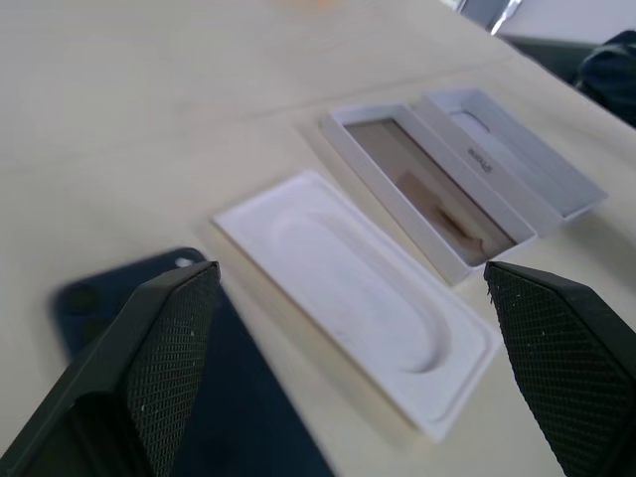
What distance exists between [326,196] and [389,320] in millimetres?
103

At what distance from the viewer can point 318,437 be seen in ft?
0.606

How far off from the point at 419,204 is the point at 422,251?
0.159ft

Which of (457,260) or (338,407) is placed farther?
(457,260)

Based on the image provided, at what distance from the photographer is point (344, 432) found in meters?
0.190

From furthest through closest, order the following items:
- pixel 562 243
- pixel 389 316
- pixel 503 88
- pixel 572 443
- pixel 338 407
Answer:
pixel 503 88, pixel 562 243, pixel 389 316, pixel 338 407, pixel 572 443

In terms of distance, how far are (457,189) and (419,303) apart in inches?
5.37

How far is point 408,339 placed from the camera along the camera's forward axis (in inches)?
9.15

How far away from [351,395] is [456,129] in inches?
11.04

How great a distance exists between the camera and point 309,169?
303 millimetres

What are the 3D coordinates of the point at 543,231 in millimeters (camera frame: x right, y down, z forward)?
(195, -7, 337)

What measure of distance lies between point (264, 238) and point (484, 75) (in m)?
0.442

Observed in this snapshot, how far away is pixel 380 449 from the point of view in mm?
189

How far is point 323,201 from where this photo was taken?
0.285m

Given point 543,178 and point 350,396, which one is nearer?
point 350,396

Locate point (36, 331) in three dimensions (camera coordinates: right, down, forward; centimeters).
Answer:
(-12.7, 4.2, 17.6)

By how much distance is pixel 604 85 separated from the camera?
831 millimetres

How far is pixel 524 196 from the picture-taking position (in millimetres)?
340

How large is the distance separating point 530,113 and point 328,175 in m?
0.339

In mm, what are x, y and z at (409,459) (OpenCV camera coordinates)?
(45, 108, 190)

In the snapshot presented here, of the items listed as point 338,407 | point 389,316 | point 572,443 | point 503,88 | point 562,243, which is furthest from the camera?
point 503,88

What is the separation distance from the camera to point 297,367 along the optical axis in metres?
0.204

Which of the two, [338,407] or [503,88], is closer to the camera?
[338,407]
